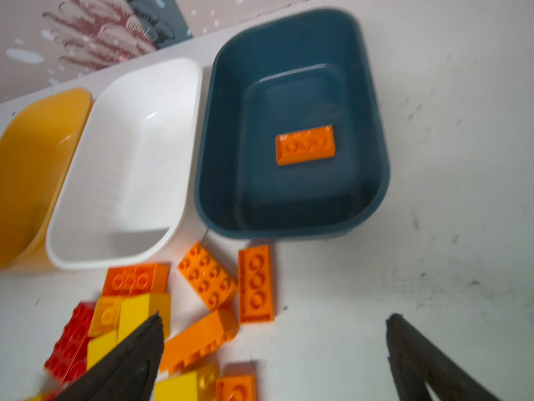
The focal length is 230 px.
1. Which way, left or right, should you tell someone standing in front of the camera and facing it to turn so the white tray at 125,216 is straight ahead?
Right
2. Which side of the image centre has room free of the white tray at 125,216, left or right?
Right
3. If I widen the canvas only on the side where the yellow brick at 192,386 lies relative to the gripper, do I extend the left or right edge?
Left
